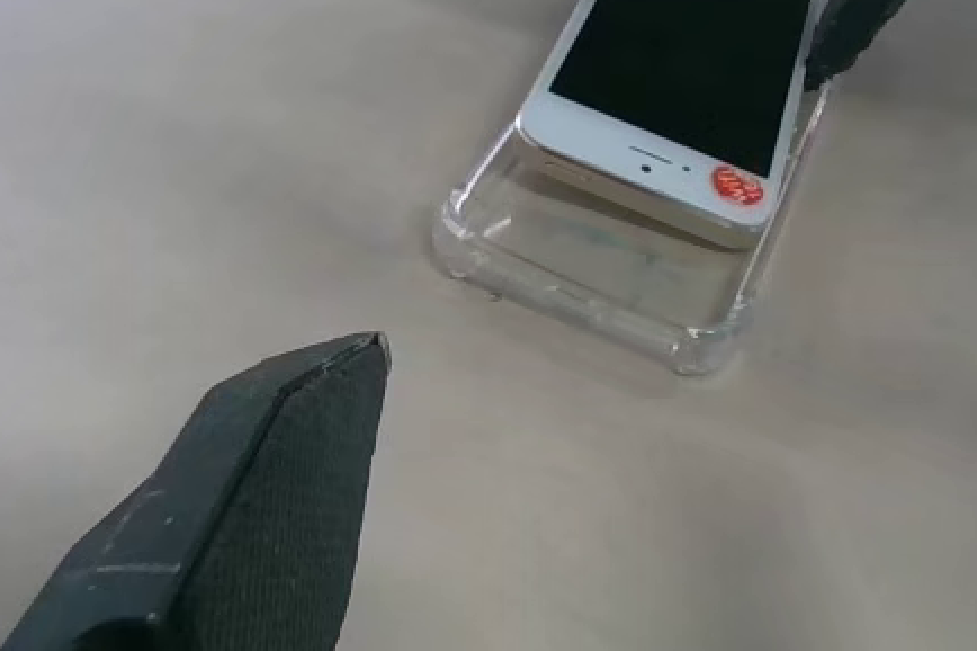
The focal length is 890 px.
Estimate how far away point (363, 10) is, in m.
0.198
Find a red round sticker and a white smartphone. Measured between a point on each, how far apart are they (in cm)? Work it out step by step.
Red round sticker: pixel (741, 190), depth ≈ 17.3 cm
White smartphone: pixel (662, 106), depth ≈ 18.3 cm
Gap in the image plane ≈ 2.4 cm
Depth gap = 18.3 - 17.3 = 1.0 cm
Total distance = sqrt(gap in the image plane^2 + depth gap^2) = sqrt(2.4^2 + 1.0^2) = 2.6 cm
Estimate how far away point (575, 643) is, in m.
0.119
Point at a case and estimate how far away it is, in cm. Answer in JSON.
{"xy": [527, 237], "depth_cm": 16.4}
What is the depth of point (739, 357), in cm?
16.1
